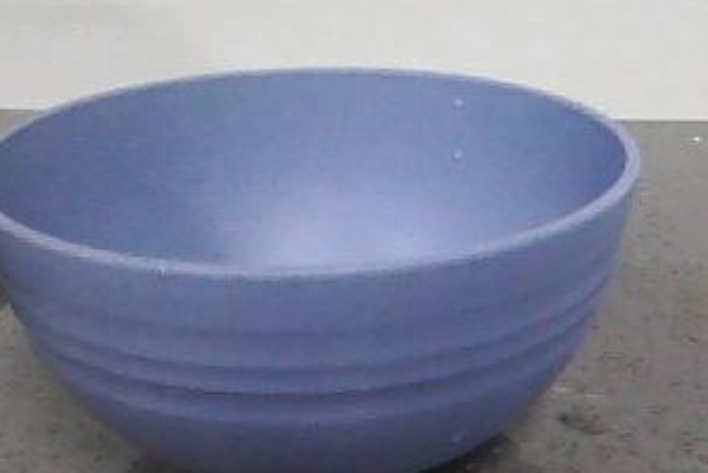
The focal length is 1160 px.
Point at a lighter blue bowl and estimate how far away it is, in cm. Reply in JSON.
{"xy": [305, 279], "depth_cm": 20.2}
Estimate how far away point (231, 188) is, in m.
0.334
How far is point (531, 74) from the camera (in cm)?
56.3
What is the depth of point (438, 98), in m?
0.331
